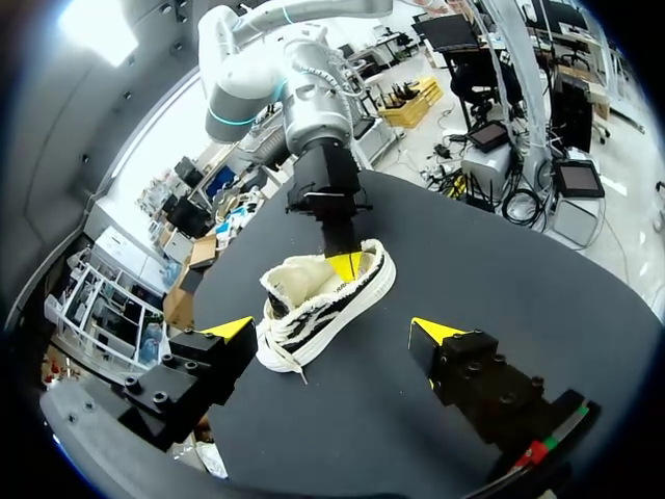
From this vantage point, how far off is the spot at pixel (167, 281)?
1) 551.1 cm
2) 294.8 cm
2
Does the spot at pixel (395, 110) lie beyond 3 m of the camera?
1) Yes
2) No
2
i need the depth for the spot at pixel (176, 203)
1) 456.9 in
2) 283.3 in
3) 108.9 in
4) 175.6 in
3
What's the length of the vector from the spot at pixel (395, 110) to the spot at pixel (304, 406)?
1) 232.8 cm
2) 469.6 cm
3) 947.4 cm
1
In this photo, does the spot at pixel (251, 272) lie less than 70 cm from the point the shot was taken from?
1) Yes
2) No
1
